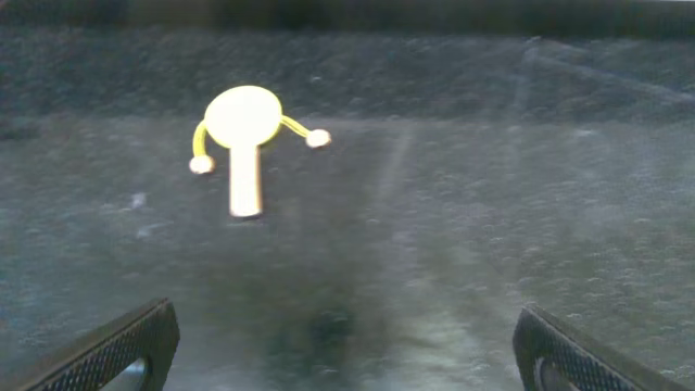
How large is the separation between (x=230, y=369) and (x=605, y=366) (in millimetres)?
198

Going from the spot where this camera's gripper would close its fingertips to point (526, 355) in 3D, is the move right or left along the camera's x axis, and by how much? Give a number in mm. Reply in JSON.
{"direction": "right", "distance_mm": 46}

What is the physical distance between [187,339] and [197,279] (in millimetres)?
36

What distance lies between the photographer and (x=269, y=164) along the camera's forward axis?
260 mm

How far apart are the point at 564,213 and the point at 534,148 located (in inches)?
2.15

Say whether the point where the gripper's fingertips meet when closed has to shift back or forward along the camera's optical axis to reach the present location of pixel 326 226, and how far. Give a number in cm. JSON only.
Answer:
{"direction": "forward", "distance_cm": 14.5}

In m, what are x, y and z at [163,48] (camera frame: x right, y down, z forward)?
(-0.152, -0.126, 0.295)

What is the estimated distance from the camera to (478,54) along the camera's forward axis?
0.998 feet

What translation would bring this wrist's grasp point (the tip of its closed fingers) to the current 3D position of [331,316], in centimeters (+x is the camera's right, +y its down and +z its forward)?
(-0.9, 4.3, 12.3)

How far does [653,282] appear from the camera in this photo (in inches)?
9.35

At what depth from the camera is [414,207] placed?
252 mm

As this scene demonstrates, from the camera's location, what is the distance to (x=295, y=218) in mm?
246

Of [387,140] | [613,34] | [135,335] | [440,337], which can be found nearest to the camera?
[135,335]

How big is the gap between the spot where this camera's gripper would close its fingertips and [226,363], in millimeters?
148

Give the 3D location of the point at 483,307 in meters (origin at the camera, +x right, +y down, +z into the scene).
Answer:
(0.089, 0.070, 0.227)

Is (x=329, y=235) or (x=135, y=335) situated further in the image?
(x=329, y=235)

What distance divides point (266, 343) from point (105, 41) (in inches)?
10.97

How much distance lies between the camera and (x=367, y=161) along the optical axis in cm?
26.4

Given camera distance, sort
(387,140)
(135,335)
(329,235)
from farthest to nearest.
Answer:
(387,140)
(329,235)
(135,335)

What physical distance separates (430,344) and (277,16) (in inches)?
11.13

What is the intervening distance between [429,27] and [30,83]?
1.068 feet

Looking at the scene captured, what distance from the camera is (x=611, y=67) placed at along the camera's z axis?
1.012 ft

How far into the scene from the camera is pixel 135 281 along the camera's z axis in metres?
0.228

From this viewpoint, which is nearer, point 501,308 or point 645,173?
point 501,308

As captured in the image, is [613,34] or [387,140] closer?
[387,140]

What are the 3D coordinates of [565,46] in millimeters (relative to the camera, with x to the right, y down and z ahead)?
(195, -136, 314)

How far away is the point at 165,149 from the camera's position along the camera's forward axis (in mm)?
262
